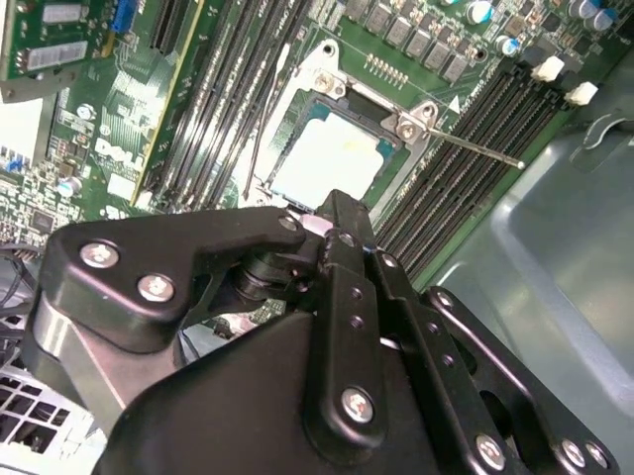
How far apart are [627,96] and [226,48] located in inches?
7.12

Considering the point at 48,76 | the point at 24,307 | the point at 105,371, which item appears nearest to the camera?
the point at 105,371

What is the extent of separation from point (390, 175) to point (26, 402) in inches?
10.19

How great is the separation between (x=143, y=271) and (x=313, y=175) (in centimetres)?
14.3

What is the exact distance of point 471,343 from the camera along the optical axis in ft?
0.348

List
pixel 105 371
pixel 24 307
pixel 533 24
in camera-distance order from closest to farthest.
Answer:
pixel 105 371 < pixel 533 24 < pixel 24 307

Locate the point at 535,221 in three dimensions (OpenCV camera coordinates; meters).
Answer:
(0.110, -0.007, 0.194)

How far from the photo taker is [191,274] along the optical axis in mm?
76

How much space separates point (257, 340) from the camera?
73 millimetres

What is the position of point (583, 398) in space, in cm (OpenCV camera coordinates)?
(9.2, 5.6, 13.2)

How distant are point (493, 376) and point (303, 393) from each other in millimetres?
59

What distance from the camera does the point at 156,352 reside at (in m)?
0.069

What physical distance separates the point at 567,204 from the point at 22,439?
31.8cm

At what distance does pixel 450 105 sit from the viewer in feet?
0.632

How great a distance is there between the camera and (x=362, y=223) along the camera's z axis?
14.7 centimetres

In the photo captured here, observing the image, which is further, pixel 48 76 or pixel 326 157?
pixel 326 157

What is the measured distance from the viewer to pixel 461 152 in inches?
7.96

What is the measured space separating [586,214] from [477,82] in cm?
7.8

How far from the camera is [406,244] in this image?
0.231 m

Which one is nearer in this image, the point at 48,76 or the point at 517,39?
the point at 48,76

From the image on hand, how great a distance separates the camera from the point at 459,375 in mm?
82

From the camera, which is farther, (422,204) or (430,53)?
(422,204)

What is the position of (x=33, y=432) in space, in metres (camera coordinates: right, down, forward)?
(-0.167, 0.117, 0.229)
